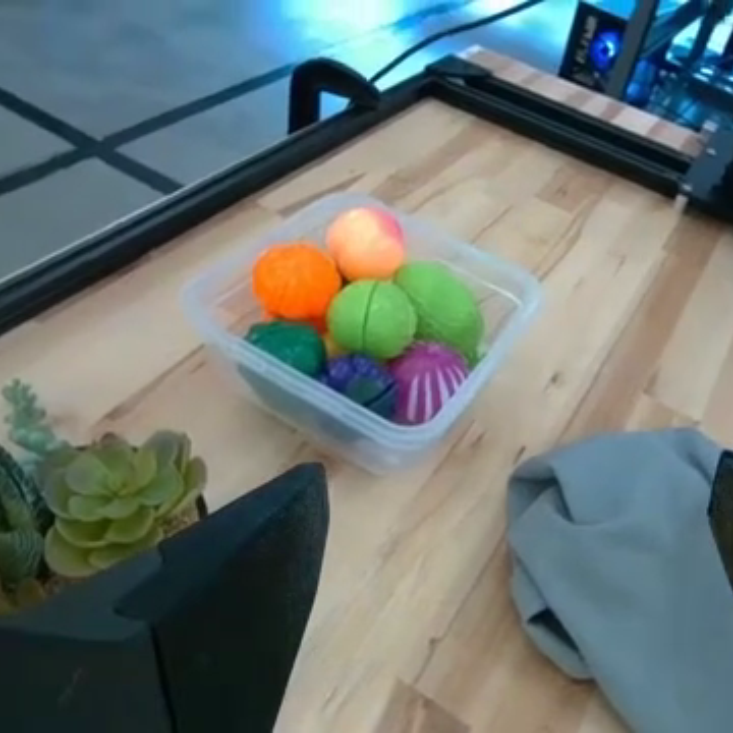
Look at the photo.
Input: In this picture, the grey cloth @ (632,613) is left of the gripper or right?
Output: Right.
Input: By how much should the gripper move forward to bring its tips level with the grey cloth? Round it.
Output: About 0.16 m.
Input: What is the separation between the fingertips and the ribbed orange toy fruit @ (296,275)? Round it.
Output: About 0.30 m.
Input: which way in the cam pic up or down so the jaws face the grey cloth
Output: Down.
